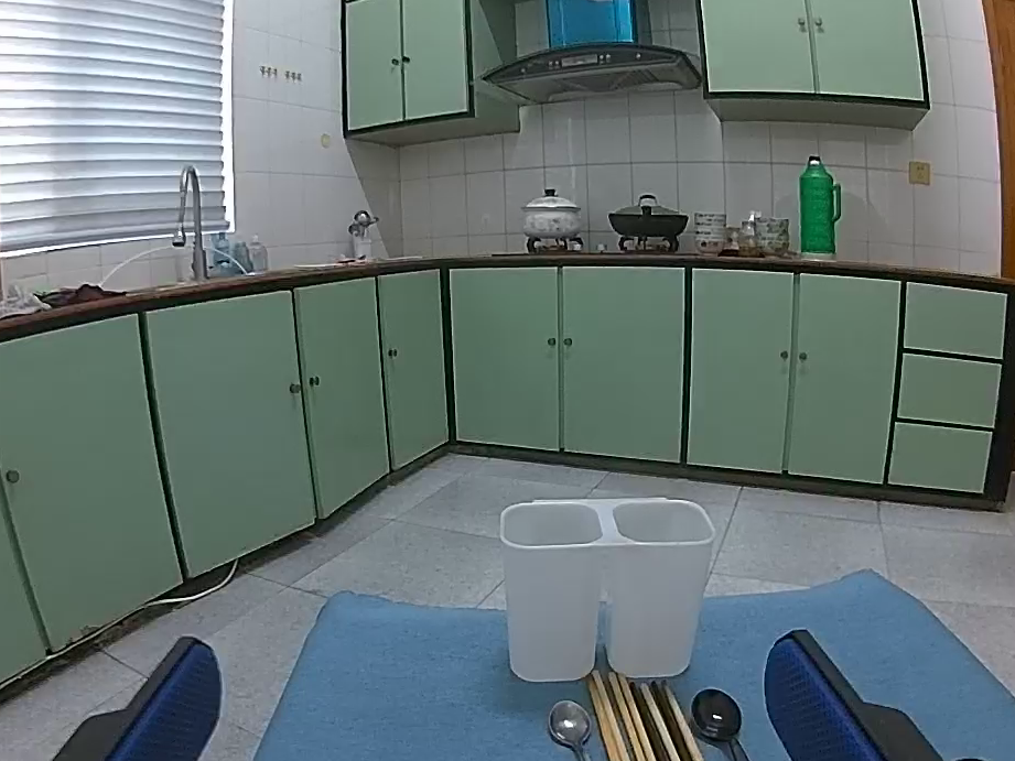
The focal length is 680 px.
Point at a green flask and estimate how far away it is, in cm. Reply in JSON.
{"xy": [820, 194], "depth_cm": 189.6}
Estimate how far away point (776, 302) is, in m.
2.046
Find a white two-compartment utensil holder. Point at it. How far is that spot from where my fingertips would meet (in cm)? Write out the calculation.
Where the fingertips would meet: pixel (491, 620), depth ~ 13.1 cm
White two-compartment utensil holder: pixel (643, 552), depth ~ 45.3 cm
Forward = object depth - fingertip depth = 45.3 - 13.1 = 32.2 cm
Right of the fingertips ~ 10.3 cm
Down from the fingertips ~ 3.9 cm
Total distance = sqrt(forward**2 + right**2 + down**2) = sqrt(32.2**2 + 10.3**2 + 3.9**2) = 34.0 cm
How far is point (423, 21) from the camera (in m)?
2.391
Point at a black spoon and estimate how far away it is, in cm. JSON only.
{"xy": [715, 711], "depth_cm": 43.1}
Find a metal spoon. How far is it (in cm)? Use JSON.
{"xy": [569, 721], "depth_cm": 44.0}
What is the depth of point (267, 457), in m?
1.789
